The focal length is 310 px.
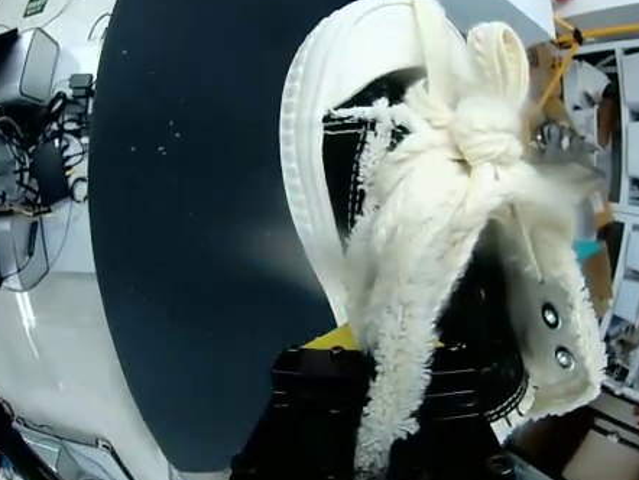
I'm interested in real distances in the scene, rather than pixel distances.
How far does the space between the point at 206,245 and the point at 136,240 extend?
93 millimetres

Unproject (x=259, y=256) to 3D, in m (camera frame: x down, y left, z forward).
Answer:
(0.022, 0.077, 0.389)

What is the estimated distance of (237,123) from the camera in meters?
0.34

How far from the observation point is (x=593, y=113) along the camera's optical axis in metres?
1.30

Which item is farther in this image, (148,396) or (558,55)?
(558,55)

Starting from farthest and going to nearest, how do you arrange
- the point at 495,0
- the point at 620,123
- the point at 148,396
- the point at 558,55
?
the point at 558,55, the point at 620,123, the point at 148,396, the point at 495,0

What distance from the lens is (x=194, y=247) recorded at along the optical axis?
0.36 meters

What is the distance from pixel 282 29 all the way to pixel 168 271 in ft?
1.10

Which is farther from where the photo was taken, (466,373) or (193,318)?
(193,318)

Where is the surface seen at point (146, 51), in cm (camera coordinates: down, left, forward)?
(-21.6, 22.6, 27.8)

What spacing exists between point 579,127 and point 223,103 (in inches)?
86.13

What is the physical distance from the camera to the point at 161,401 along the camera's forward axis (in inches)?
15.01

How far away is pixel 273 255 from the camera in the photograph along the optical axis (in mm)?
396

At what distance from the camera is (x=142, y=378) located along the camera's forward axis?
36.5 cm

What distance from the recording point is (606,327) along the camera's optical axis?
1319 mm

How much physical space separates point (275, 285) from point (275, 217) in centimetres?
9.1

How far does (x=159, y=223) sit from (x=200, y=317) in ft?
0.43

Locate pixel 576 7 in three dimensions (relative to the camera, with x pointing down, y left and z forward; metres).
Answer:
(-1.507, -1.599, 0.999)

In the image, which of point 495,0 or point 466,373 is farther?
point 495,0

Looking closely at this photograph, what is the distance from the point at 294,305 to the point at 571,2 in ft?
7.85

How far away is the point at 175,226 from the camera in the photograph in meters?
0.34

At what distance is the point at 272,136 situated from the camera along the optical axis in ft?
1.18

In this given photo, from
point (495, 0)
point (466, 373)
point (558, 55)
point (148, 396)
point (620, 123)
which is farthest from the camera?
point (558, 55)
